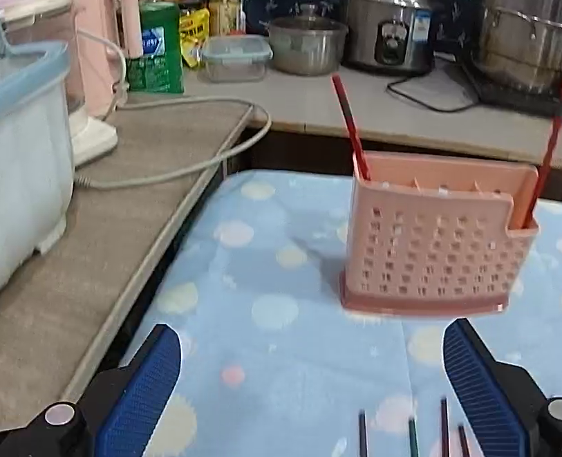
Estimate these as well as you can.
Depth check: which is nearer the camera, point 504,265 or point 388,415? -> point 388,415
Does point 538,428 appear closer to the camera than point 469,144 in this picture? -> Yep
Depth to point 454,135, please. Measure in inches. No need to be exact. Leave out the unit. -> 27
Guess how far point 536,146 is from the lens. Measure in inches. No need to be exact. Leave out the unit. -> 27
